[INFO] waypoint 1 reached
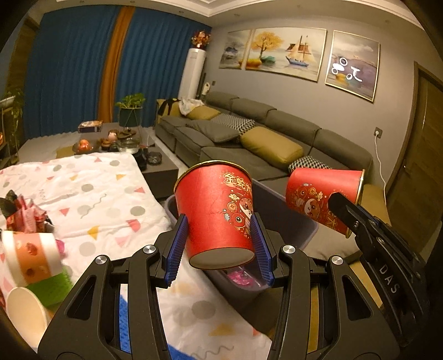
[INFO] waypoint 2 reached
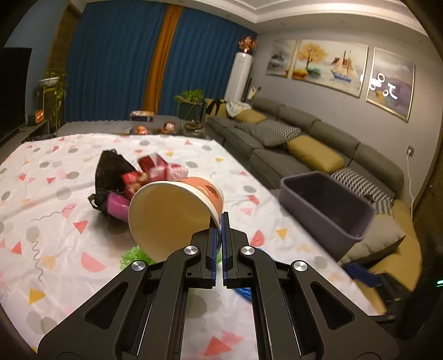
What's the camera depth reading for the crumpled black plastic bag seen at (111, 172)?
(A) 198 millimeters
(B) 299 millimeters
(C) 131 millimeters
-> A
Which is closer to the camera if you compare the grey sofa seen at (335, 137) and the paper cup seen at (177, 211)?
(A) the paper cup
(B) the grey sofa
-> A
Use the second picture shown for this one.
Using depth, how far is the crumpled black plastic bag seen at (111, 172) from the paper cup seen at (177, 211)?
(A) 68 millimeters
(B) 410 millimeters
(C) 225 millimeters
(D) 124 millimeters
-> D
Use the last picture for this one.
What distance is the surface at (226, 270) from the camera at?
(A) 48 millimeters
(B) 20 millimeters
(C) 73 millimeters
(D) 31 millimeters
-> C
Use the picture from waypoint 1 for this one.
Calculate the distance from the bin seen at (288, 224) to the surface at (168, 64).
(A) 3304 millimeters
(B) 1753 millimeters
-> A
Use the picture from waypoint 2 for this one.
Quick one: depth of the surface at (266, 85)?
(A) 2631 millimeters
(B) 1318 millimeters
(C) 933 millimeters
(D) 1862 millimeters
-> A
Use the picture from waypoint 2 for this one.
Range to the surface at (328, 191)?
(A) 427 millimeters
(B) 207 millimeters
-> A
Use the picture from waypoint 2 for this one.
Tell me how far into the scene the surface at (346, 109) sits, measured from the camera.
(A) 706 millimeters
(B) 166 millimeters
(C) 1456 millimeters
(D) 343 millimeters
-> C
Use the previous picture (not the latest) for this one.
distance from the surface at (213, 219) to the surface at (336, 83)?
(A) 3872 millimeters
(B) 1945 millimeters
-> B
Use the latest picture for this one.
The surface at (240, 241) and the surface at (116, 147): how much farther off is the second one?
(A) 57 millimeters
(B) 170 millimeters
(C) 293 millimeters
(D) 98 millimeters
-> C
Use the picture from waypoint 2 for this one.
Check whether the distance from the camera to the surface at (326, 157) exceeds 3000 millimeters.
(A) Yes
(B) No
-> B
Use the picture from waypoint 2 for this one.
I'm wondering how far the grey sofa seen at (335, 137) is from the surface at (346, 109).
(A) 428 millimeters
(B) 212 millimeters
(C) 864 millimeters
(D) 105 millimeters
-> A
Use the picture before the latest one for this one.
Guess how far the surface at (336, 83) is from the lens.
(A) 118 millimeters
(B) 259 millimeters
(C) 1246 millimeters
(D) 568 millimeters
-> C
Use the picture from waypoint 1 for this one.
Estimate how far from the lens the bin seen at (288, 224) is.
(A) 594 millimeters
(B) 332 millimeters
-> B
